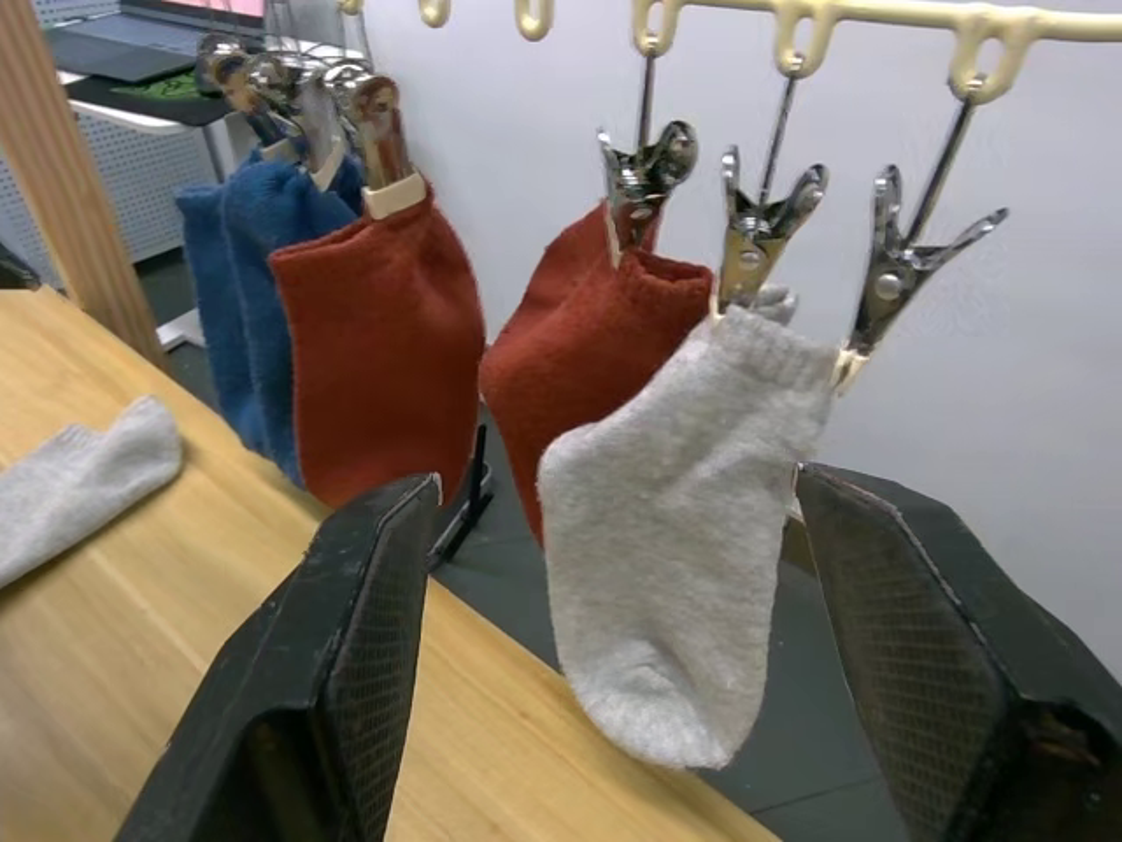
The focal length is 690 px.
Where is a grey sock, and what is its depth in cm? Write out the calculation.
Location: (668, 492)
Endpoints: (543, 499), (777, 554)
Size in the image = √((777 - 543)² + (554 - 499)²) = 240 px
True size ≈ 7.6 cm
Depth = focal length · true size / size in the image = 690 · 7.6 / 240 = 21.9 cm
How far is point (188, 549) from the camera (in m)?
0.350
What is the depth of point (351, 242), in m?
0.256
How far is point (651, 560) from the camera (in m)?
0.224
